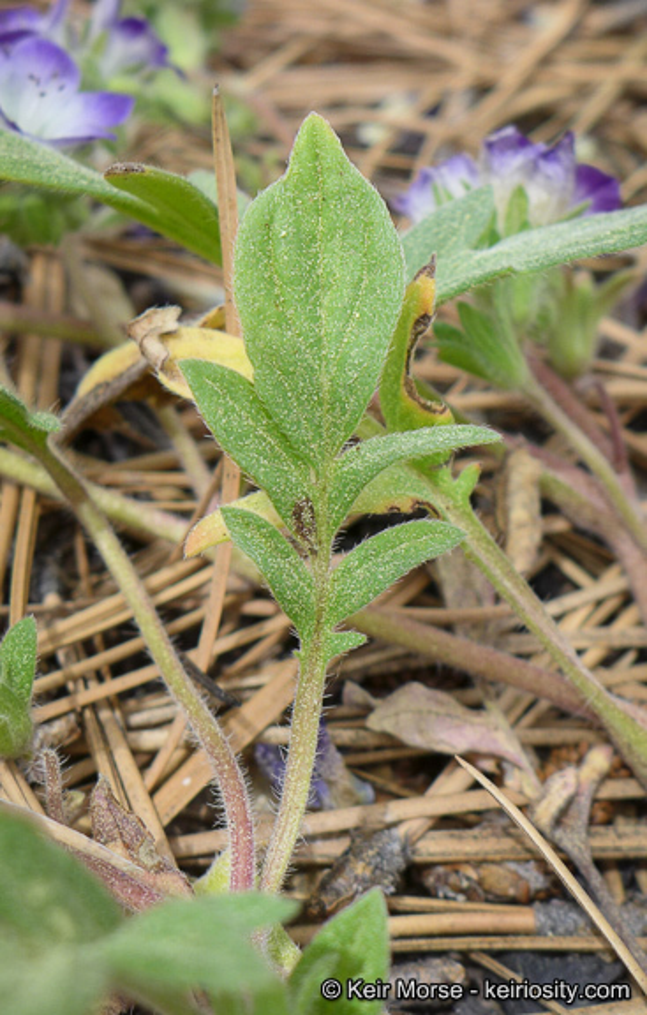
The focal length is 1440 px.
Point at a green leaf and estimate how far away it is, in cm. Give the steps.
Position in the image: (319, 291)
Edges: (316, 464), (319, 118)
Span in pixels = sqrt((319 - 316)^2 + (464 - 118)^2) = 346 px
Actual span: about 2.3 cm
Distance from the camera = focal length * actual span / span in pixels = 1440 * 2.3 / 346 = 9.6 cm
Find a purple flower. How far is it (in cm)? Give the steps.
Position in the image: (513, 173)
Edges: (413, 182), (616, 180)
Span in pixels = sqrt((616 - 413)^2 + (182 - 180)^2) = 203 px
Actual span: about 1.8 cm
Distance from the camera = focal length * actual span / span in pixels = 1440 * 1.8 / 203 = 12.8 cm
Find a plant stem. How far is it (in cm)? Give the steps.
Position in the image: (168, 672)
Edges: (48, 446), (252, 887)
Span in pixels = sqrt((252 - 48)^2 + (887 - 446)^2) = 486 px
Actual span: about 3.5 cm
Distance from the camera = focal length * actual span / span in pixels = 1440 * 3.5 / 486 = 10.4 cm
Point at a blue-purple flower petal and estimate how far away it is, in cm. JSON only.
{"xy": [438, 187], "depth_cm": 12.8}
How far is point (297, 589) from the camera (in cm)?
9.4
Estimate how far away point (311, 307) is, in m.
0.094
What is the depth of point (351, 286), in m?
0.094
